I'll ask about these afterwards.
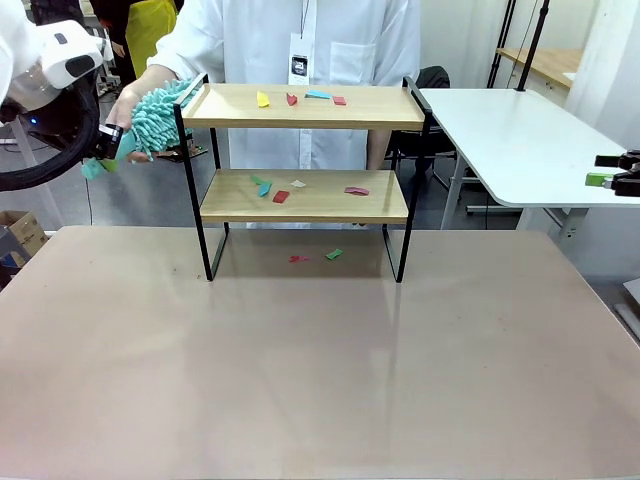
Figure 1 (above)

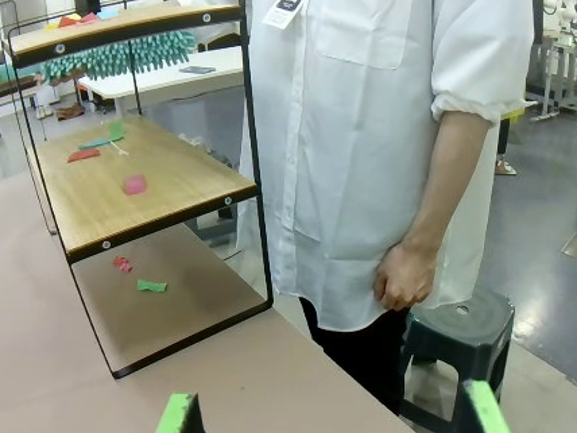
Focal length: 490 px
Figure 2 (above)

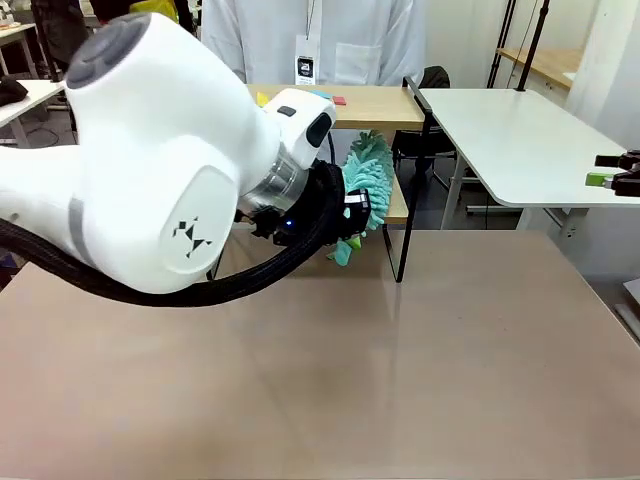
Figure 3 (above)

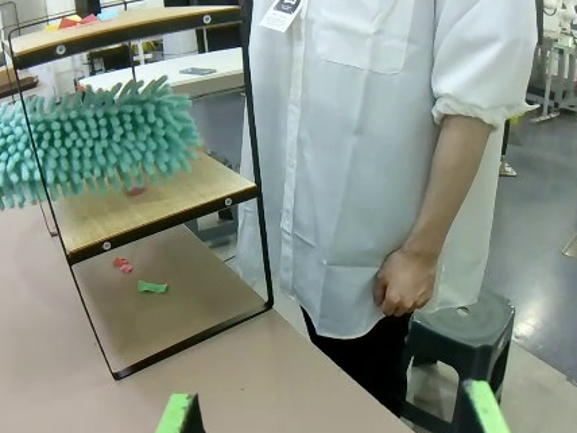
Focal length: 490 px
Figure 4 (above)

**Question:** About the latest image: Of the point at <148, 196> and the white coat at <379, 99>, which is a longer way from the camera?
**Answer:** The white coat at <379, 99>.

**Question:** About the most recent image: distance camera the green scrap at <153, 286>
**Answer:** 25.0 in.

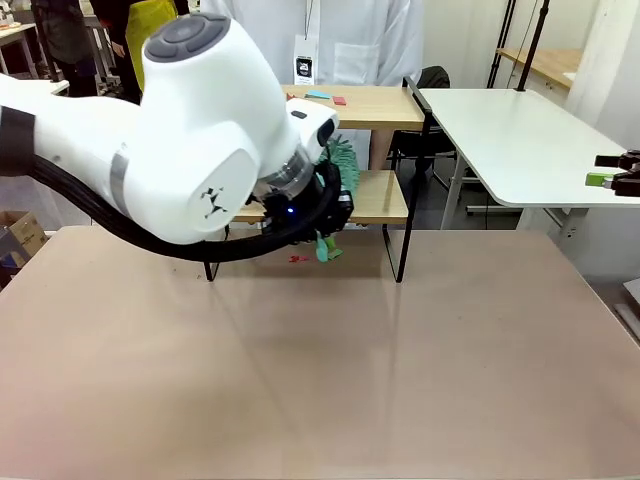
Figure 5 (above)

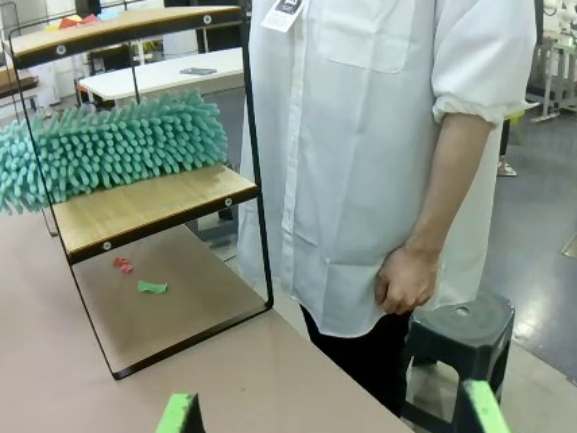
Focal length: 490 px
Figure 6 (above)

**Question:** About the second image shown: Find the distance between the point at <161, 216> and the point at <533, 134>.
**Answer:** 146.6 in.

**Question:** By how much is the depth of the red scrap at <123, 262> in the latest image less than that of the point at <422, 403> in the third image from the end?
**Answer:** 23.5 in.

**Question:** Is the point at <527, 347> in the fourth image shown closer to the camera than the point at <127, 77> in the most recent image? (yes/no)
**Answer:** Yes.

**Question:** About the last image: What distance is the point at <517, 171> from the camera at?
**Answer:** 113.2 in.

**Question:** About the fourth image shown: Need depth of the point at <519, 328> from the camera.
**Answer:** 63.7 in.

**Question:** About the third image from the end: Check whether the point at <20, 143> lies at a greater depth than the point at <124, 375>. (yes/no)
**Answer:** No.

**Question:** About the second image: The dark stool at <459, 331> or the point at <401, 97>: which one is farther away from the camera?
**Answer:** The dark stool at <459, 331>.

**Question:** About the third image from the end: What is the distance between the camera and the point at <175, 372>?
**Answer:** 19.5 in.

